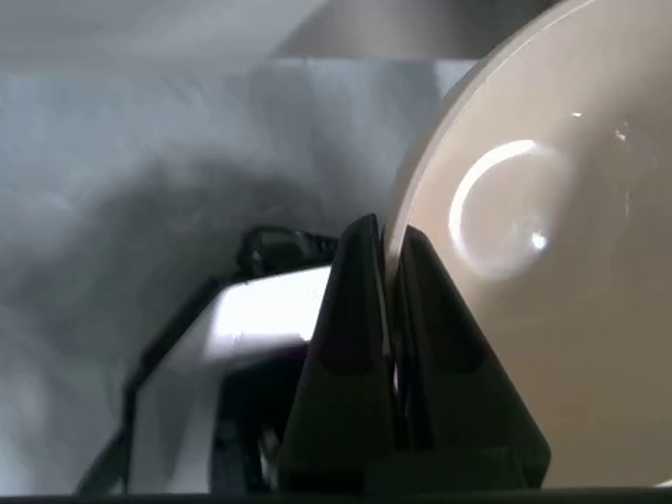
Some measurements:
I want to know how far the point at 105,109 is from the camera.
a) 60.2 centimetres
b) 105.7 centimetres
a) 60.2 centimetres
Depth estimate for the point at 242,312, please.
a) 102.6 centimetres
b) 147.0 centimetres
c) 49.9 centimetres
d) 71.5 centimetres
c) 49.9 centimetres
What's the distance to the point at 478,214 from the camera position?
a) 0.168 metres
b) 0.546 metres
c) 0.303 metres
a) 0.168 metres
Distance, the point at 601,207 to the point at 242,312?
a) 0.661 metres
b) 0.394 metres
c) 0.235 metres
b) 0.394 metres
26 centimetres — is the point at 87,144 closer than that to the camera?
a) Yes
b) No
b) No
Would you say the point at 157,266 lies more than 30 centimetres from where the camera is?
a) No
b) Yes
b) Yes
